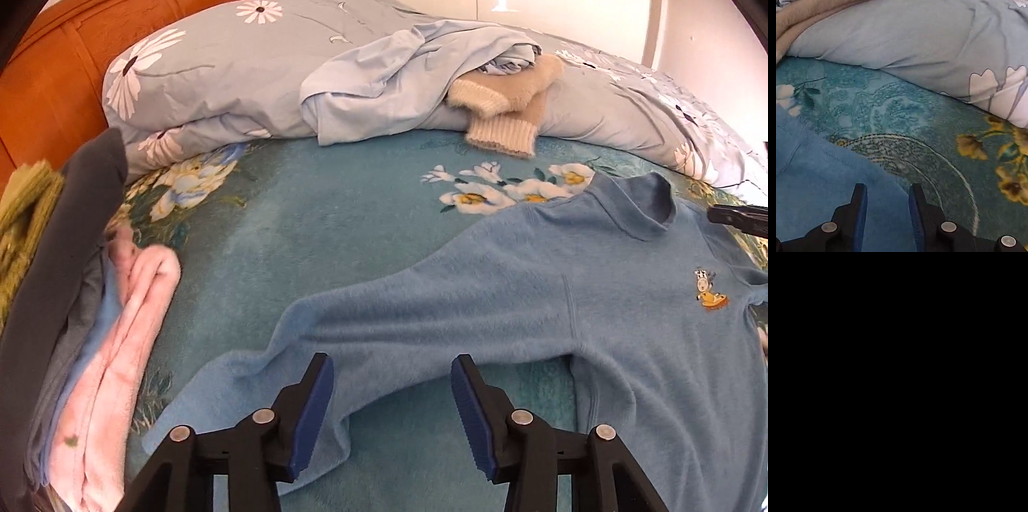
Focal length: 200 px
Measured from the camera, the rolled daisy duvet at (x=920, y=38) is 21 cm away.
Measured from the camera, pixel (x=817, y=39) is 24 cm away.
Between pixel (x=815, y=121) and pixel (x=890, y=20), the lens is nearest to pixel (x=815, y=121).
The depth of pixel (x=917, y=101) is 20 cm.
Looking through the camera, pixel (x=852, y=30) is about 23 cm away.
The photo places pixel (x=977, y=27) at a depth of 22 cm.
